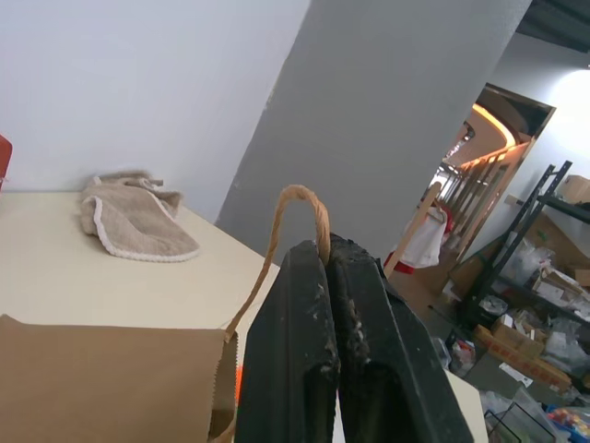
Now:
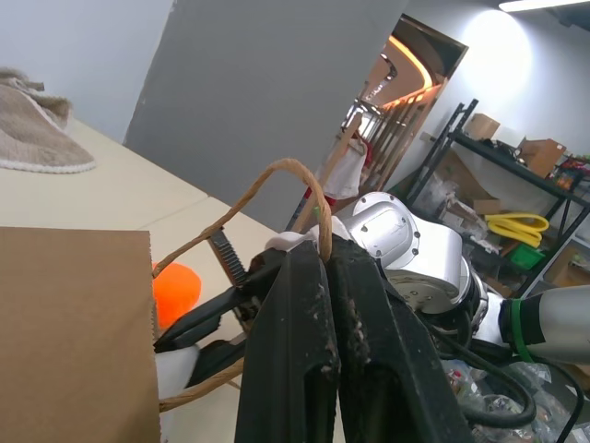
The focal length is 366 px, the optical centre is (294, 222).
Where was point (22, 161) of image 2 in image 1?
[146, 252]
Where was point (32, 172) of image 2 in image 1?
[152, 262]
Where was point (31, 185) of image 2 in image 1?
[152, 275]
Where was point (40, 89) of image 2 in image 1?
[159, 185]
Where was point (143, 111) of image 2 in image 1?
[236, 192]
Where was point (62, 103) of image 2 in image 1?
[175, 196]
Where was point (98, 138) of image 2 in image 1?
[201, 224]
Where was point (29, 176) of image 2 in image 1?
[150, 266]
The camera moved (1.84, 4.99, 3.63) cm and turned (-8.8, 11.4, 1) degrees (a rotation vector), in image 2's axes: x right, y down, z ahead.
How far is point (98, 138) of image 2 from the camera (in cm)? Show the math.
Same point in image 1: (201, 224)
Lens distortion: small
With the camera's turn undone = (201, 224) rotated by (8.8, -11.4, -1) degrees = (116, 168)
Shift in y = 168 - 138 = 30 px
Pixels from centre = 168 - 222 = -54 px
Depth = (focal length * move down - pixels from centre * move ahead) / shift = (366 * 4.99 - (-54) * 3.63) / 30 = (1826.34 - (-196.02)) / 30 = 2022.36 / 30 = 67.4 cm
